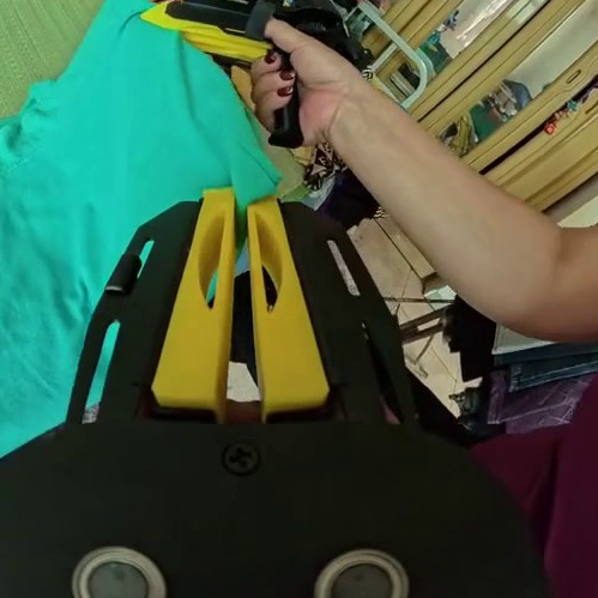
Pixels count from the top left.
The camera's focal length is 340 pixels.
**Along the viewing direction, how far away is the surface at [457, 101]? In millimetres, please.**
About 1421 millimetres

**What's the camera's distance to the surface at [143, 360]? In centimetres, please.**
About 6.9 centimetres

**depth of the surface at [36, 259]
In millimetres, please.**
About 298 millimetres

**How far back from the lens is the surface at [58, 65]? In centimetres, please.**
About 38.3 centimetres

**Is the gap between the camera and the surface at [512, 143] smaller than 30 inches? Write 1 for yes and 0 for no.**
0

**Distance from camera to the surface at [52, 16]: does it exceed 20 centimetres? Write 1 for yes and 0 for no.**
1

